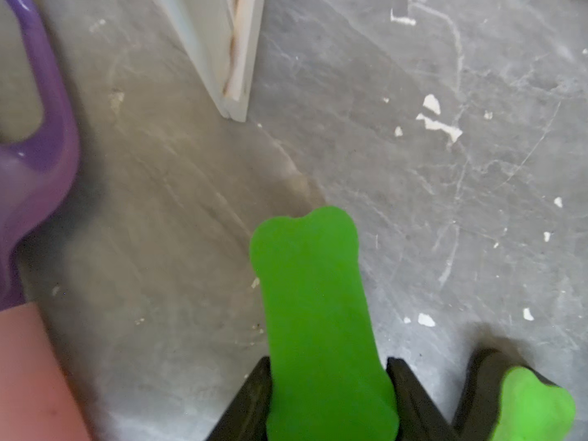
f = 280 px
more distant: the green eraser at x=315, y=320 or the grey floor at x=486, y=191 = The grey floor
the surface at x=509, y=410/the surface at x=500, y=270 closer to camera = The surface at x=509, y=410
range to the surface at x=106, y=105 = 12.0 centimeters
